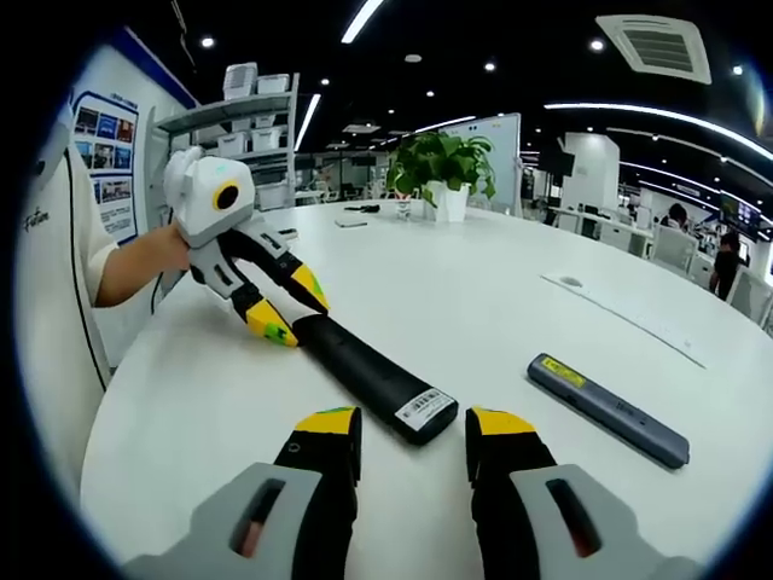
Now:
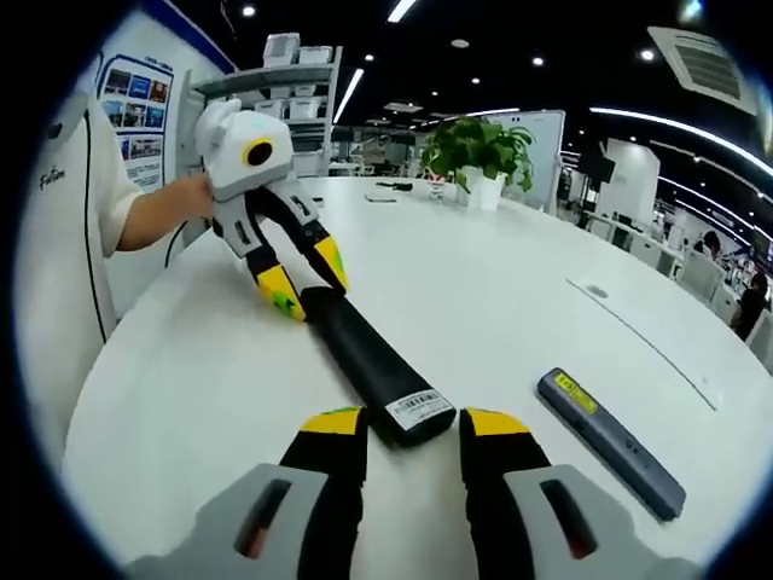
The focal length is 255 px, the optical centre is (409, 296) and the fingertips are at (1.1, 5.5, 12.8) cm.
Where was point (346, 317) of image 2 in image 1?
[340, 336]
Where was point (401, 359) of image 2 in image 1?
[394, 365]
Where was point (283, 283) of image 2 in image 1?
[271, 315]
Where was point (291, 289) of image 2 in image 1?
[280, 319]
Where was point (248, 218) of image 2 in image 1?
[225, 260]
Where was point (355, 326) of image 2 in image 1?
[352, 343]
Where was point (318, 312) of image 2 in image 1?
[310, 336]
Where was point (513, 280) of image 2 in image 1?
[488, 283]
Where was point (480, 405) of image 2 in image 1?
[482, 404]
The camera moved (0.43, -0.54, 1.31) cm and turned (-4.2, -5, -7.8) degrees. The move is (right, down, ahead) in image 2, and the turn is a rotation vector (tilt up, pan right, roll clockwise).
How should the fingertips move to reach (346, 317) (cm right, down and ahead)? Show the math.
Match in image 1: (340, 336)
Lens distortion: too large to triangulate
Depth ≈ 17.9 cm
Right of the camera = (x - centre x) × depth / focal length = (346 - 409) × 17.9 / 255 = -4.4 cm
Down from the camera = (y - centre y) × depth / focal length = (317 - 296) × 17.9 / 255 = 1.5 cm
From the fingertips = (right, down, depth) - fingertips = (-4.4, 1.5, 17.9) - (1.1, 5.5, 12.8) = (-5.5, -4.0, 5.1) cm
Is that point where the fingertips would close? no
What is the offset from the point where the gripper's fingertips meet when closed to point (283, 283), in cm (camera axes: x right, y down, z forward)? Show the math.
Match in image 1: (271, 315)
Lens distortion: too large to triangulate
Depth ≈ 18.0 cm
Right of the camera ≈ -9.8 cm
Down from the camera ≈ -1.0 cm
From the fingertips = (right, down, depth) - fingertips = (-9.8, -1.0, 18.0) - (1.1, 5.5, 12.8) = (-10.9, -6.5, 5.2) cm
Is that point where the fingertips would close? no
